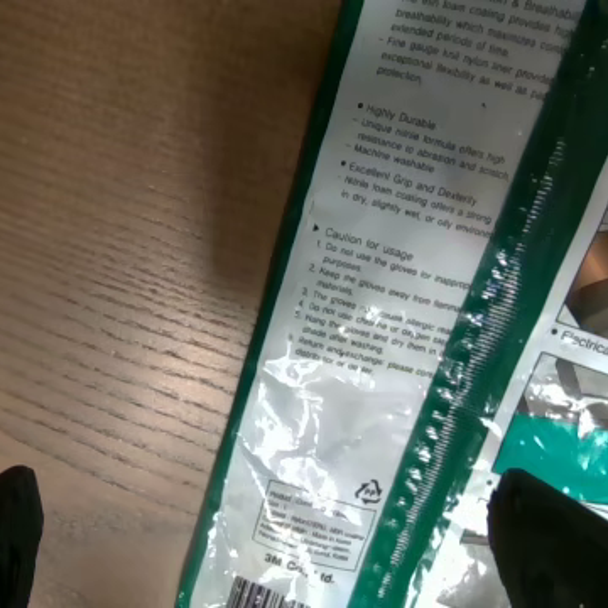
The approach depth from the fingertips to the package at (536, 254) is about 0.064 m.
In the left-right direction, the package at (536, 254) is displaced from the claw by 0.073 m to the right.
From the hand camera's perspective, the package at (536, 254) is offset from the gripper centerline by 0.021 m up.
